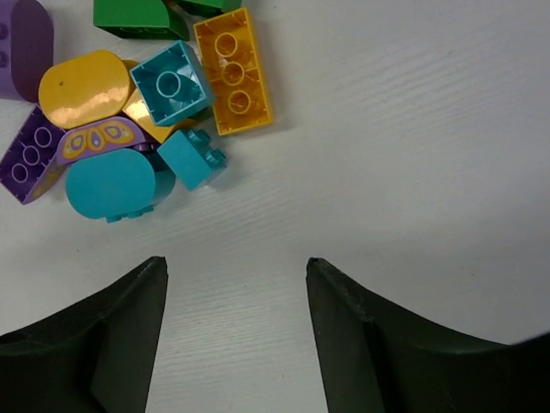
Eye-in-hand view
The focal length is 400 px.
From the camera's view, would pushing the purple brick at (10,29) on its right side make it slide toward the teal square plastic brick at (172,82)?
no
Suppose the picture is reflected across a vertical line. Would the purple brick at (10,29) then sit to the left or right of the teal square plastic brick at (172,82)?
right
